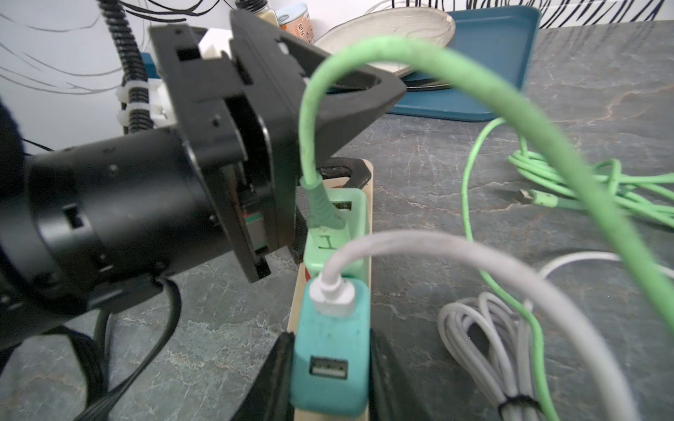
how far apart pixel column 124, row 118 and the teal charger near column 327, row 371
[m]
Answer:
0.149m
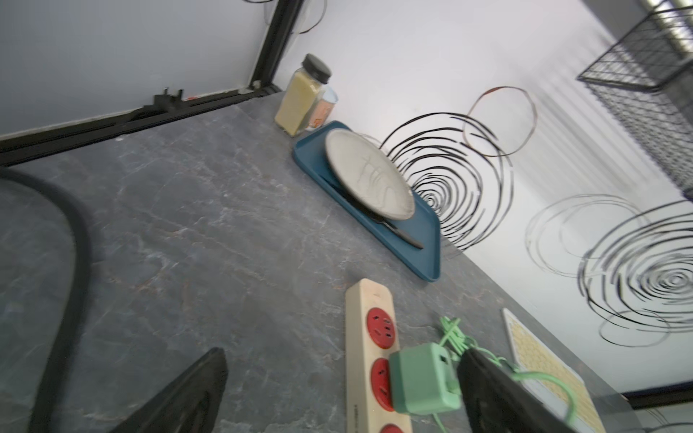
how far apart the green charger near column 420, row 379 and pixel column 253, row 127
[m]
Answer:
0.347m
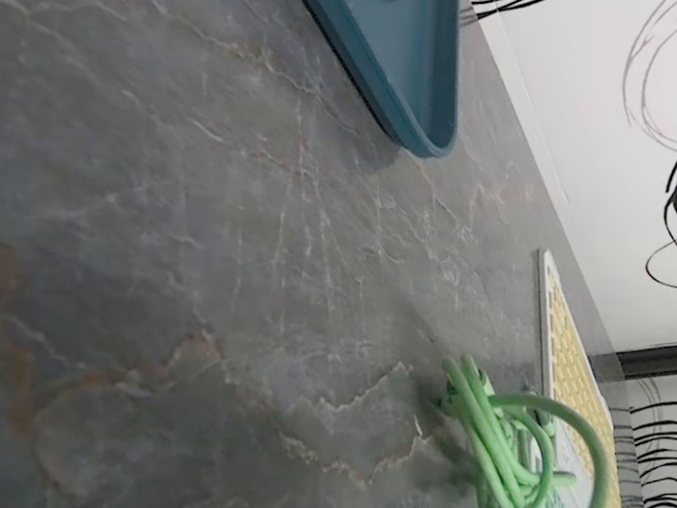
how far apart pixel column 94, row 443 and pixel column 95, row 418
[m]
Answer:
0.003m
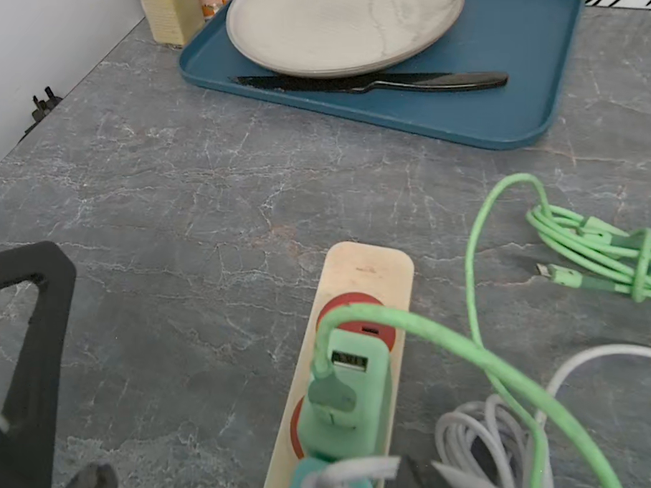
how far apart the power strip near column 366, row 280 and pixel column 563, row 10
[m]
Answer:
0.302m
